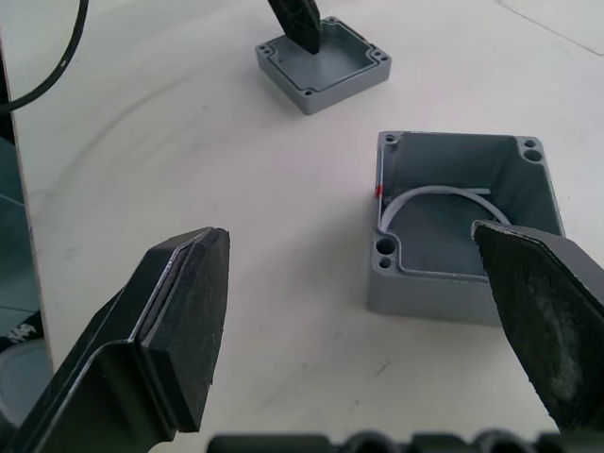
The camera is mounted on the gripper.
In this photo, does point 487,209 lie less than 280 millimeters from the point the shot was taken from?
yes
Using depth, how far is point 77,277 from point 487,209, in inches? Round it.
9
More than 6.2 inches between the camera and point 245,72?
yes
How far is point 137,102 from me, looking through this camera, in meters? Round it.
0.27
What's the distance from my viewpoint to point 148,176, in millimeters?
229
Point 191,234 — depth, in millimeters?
87
